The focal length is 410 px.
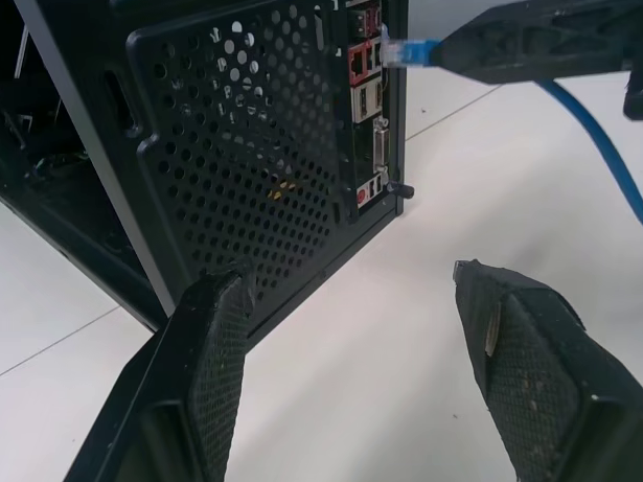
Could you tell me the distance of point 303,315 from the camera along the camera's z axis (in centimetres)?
24.2

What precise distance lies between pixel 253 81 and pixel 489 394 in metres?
0.142

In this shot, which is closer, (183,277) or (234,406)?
(234,406)

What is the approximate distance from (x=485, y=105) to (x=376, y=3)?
0.270 metres

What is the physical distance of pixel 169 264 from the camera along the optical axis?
0.167 m

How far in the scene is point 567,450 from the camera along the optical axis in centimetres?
6.0

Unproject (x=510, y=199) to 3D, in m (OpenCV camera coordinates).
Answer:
(0.143, -0.032, 0.309)

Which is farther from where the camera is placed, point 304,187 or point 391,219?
point 391,219

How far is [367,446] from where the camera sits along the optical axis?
0.177 meters

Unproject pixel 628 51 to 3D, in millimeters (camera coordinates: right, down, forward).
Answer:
(93, -58, 123)

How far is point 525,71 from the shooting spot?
0.143 m

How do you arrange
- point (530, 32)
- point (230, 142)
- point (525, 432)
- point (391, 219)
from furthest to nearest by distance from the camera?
1. point (391, 219)
2. point (230, 142)
3. point (530, 32)
4. point (525, 432)

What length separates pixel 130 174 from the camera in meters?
0.143

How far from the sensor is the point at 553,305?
7.1cm

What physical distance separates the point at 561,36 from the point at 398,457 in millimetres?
169

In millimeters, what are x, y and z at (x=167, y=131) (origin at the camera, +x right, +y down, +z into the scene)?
(-55, -39, 146)

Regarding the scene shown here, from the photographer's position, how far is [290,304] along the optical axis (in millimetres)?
238

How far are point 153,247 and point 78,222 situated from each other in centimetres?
19.9

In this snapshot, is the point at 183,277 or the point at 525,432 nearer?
the point at 525,432

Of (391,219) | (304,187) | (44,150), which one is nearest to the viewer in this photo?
(304,187)

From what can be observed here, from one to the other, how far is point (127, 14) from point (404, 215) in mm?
225

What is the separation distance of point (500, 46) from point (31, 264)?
0.320 m

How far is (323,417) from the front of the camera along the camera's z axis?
189 mm
